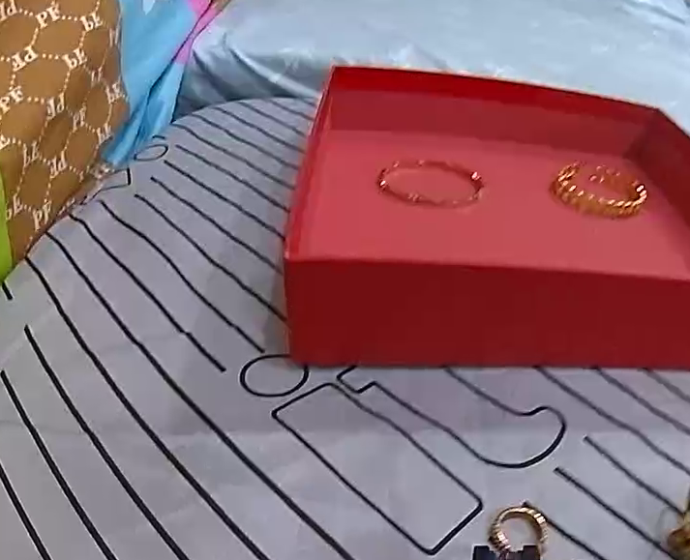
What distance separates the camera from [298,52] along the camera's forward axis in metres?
0.47

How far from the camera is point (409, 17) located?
1.915 ft

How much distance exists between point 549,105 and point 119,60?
30.4 centimetres

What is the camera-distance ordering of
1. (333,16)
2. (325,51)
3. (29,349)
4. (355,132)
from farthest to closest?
(333,16) → (325,51) → (355,132) → (29,349)

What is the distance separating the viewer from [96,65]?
0.35 metres

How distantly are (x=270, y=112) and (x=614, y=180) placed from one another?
0.26 m

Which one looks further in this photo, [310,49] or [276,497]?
[310,49]

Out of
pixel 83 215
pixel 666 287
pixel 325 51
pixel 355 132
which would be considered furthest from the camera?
pixel 325 51

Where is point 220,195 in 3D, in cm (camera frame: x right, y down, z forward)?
(-7.3, -5.0, 33.8)

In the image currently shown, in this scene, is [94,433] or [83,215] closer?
[94,433]

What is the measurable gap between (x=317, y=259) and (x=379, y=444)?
0.07 meters

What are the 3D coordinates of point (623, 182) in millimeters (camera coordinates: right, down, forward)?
(181, -72, 367)

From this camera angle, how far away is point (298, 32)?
1.661 feet

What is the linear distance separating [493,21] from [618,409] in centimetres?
53.5

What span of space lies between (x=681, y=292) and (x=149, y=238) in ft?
0.82

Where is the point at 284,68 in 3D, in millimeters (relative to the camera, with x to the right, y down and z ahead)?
(-58, -176, 475)

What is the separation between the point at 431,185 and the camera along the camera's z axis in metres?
0.35

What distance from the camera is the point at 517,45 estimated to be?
53.3 cm

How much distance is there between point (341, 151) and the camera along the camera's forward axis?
38.4cm

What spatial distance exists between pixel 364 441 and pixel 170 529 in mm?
72

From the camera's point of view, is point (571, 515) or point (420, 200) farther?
point (420, 200)

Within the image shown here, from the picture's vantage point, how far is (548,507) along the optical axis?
0.17 m

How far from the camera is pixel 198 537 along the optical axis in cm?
16.8
